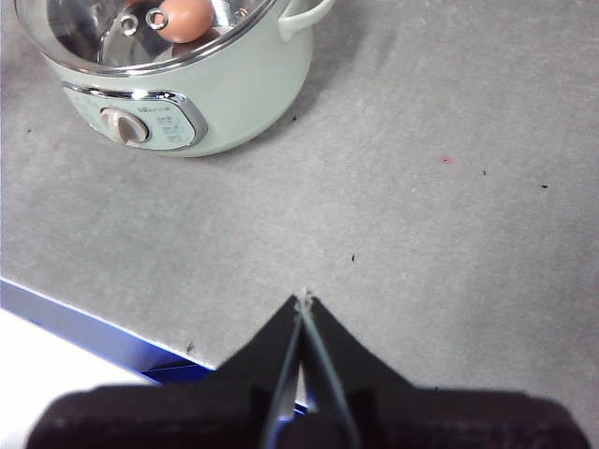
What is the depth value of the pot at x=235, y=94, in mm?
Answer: I'd say 354 mm.
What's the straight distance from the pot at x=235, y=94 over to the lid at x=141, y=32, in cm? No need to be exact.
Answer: It's about 15 cm.
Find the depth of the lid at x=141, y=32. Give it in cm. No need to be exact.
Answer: It's 42 cm away.
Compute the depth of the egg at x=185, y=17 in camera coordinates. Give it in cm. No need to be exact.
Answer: 38 cm from the camera.
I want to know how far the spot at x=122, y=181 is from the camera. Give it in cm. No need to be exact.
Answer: It's about 43 cm away.
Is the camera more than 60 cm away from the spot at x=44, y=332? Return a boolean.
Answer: false
